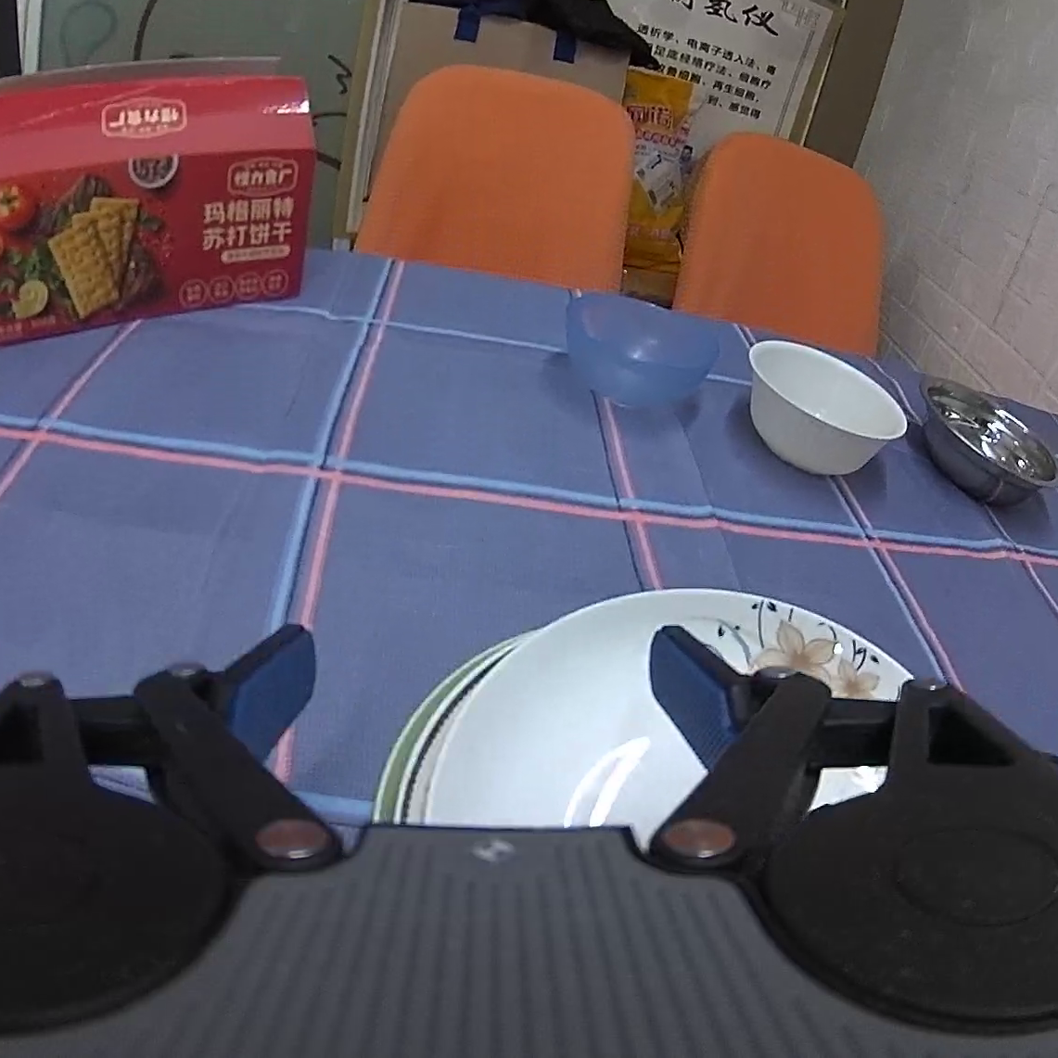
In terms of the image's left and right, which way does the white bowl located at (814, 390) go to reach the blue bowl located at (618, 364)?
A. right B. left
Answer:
B
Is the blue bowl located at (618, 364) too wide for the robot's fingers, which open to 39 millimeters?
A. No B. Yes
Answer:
B
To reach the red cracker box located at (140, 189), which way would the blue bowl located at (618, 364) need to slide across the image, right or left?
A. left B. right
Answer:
A
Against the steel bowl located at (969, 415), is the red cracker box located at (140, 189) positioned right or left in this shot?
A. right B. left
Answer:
B
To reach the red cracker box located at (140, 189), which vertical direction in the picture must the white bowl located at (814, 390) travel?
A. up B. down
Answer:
A
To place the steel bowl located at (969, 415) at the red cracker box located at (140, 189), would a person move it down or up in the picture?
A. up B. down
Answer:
A
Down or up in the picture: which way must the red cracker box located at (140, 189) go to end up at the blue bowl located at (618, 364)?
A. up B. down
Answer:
B
